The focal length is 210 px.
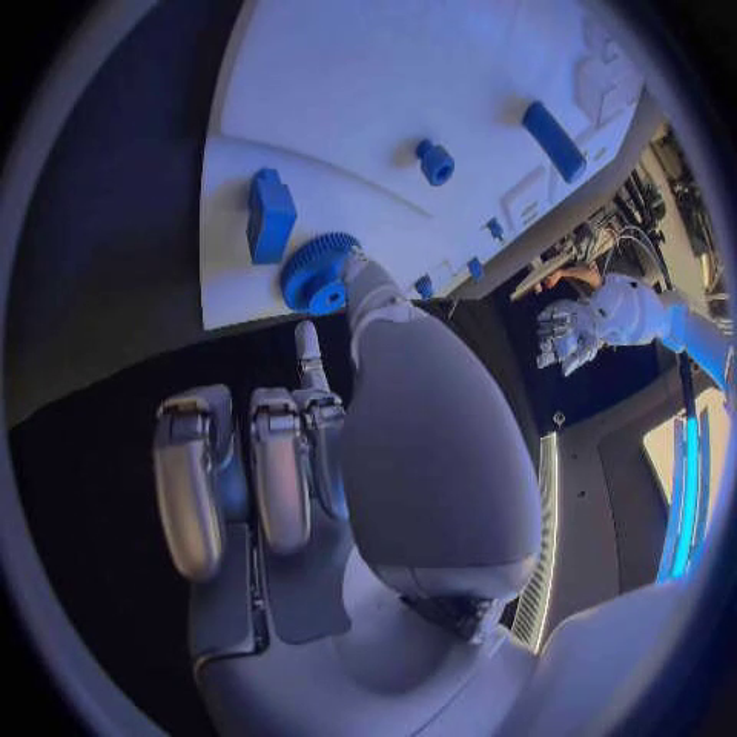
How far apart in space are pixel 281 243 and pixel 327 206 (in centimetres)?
3.9

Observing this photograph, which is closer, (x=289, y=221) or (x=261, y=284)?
(x=289, y=221)

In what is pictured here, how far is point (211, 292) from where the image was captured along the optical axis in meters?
0.098

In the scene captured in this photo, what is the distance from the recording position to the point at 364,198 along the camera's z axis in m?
0.097

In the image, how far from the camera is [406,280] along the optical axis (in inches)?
8.92

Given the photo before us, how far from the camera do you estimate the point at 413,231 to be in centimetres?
14.5

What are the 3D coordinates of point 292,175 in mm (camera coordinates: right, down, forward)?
(-28, -63, 68)

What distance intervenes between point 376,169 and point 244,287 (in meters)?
0.091

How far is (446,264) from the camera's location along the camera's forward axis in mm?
239

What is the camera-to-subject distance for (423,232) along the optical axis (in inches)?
6.02

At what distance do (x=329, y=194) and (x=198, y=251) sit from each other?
6.8 centimetres

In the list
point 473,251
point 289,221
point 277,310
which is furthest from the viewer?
point 473,251

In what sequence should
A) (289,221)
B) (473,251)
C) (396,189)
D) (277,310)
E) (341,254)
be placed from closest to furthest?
(289,221), (396,189), (341,254), (277,310), (473,251)

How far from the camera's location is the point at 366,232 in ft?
0.405

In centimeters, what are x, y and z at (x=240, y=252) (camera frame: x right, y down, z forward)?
(-6.2, -4.7, 8.9)

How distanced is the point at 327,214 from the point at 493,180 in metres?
0.131

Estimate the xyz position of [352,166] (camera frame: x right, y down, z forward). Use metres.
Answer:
(-0.004, -0.063, 0.067)

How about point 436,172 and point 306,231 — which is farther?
point 306,231

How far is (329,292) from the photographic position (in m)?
0.127

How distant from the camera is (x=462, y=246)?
0.212 m

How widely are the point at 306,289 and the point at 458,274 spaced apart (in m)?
0.264

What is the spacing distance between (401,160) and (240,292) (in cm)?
10.6

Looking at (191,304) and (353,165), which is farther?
(191,304)
